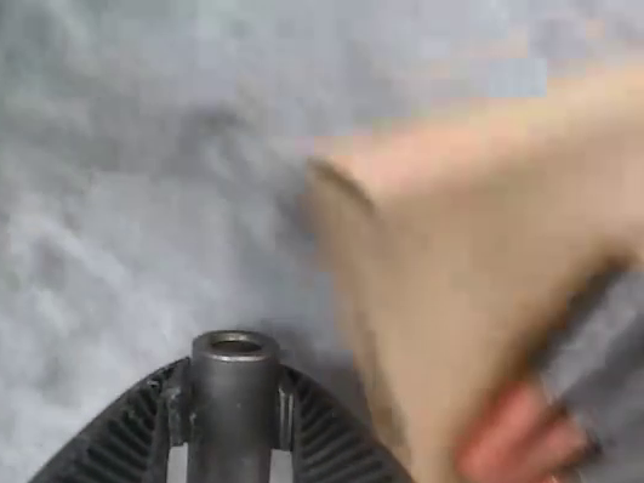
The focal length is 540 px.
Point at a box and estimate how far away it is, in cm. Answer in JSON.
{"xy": [449, 293], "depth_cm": 14.3}
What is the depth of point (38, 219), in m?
0.120
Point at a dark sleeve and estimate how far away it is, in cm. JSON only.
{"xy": [229, 426], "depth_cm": 11.6}
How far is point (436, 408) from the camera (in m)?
0.153
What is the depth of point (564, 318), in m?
0.151
